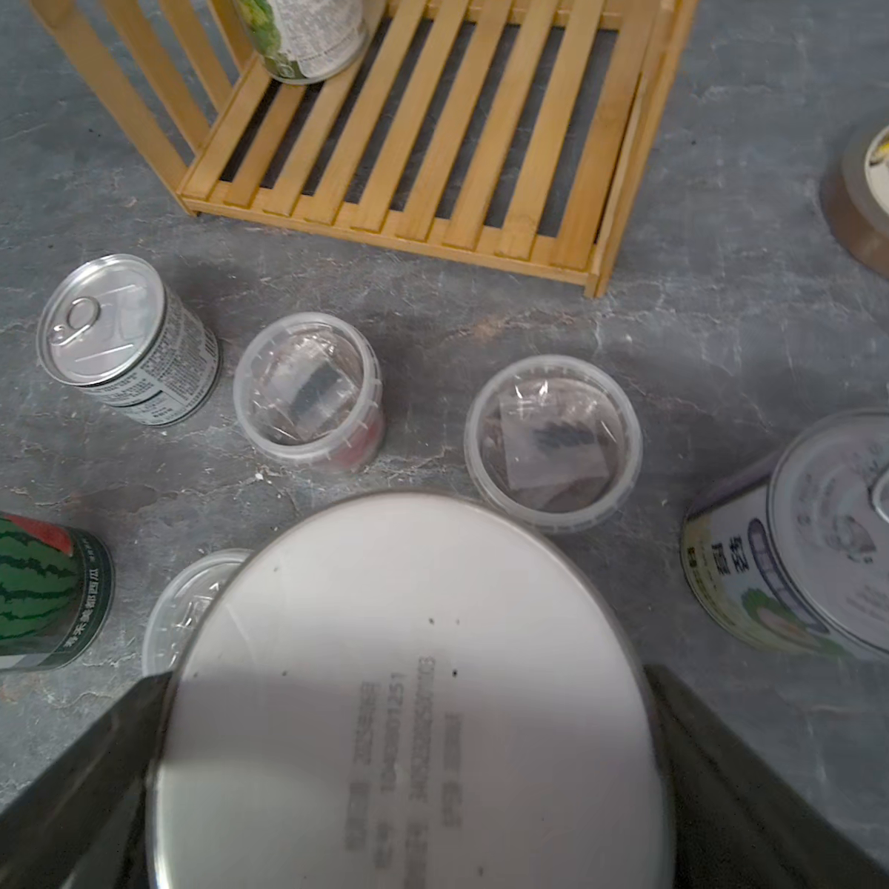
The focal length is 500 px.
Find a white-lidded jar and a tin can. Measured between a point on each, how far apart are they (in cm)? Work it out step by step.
White-lidded jar: pixel (309, 368), depth ≈ 23.8 cm
Tin can: pixel (872, 547), depth ≈ 15.8 cm
Gap across the image ≈ 20.3 cm
Depth gap = 23.8 − 15.8 = 8.0 cm
Distance = √(gap across the image² + depth gap²) = √(20.3² + 8.0²) = 21.8 cm
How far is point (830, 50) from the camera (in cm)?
31.4
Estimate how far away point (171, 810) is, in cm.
8.0
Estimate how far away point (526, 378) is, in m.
0.215
